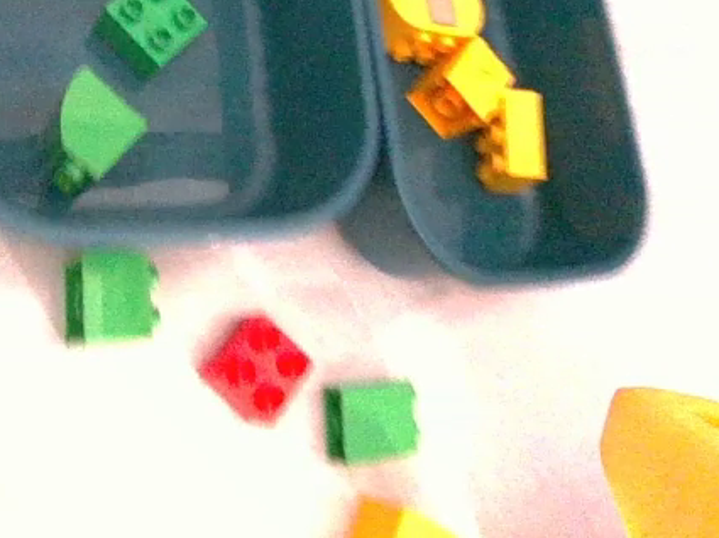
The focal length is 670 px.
(1) Pushing a blind up over this picture from the bottom, which disappears first: the red lego seen at (257, 371) or the yellow lego seen at (430, 7)?
Solution: the red lego
(2) Shove the yellow lego seen at (430, 7) toward the red lego seen at (257, 371): does it go right or left in this picture?
Solution: left
(3) Should a hand pushing the yellow lego seen at (430, 7) toward the gripper rest on its right side, camera's view?
Solution: yes
